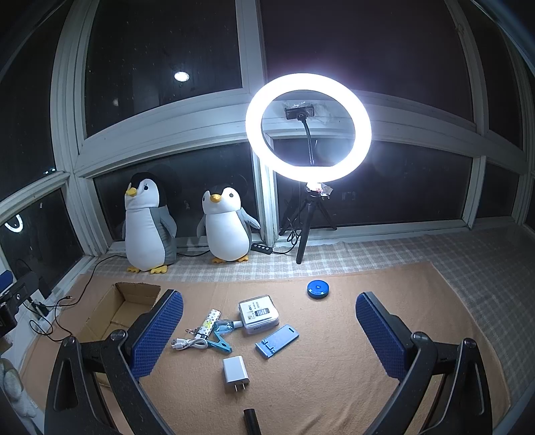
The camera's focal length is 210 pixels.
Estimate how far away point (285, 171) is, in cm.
47.2
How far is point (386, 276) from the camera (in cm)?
45.9
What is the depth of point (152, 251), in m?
0.54
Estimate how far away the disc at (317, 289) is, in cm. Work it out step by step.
True size ~ 5.1 cm
Endpoints: (306, 289), (329, 289)
Apparent size = 329 - 306 = 23 px
Depth = focal length * true size / apparent size = 210 * 5.1 / 23 = 46.6 cm
